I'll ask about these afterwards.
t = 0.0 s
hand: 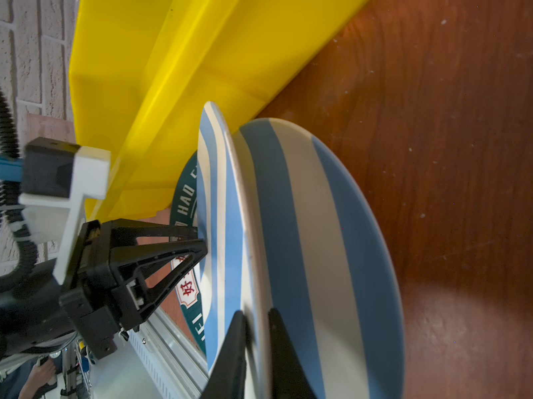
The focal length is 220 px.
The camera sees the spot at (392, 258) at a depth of 0.145 m.
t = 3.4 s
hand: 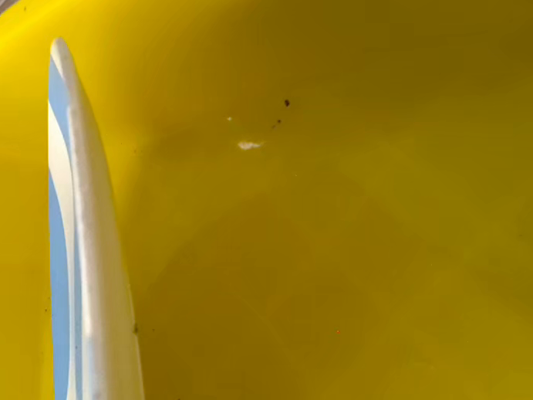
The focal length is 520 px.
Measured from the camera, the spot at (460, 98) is 0.182 m away.
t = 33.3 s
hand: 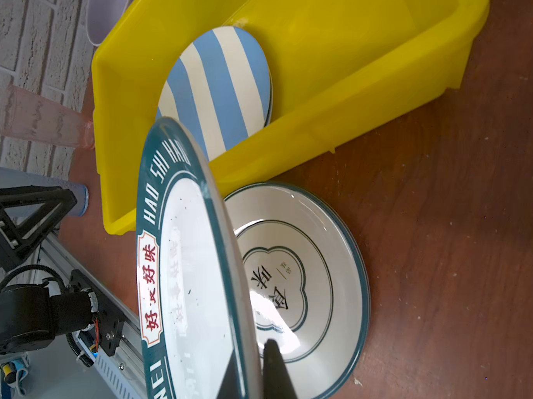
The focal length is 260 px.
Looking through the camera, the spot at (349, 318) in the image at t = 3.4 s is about 0.186 m away.
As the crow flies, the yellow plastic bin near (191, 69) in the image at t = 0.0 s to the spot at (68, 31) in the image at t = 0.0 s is 0.756 m.
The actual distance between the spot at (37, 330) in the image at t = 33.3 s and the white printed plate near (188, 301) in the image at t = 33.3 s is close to 0.383 m.
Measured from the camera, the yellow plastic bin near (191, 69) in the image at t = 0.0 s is 0.123 m away.
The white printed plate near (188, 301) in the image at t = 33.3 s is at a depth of 0.163 m.
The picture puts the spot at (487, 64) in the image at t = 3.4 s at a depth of 0.179 m.
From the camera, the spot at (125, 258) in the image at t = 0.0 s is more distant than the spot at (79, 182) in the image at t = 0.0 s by 0.029 m.
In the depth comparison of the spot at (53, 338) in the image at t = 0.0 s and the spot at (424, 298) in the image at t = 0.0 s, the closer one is the spot at (424, 298) in the image at t = 0.0 s.
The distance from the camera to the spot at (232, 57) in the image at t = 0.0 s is 0.135 m.
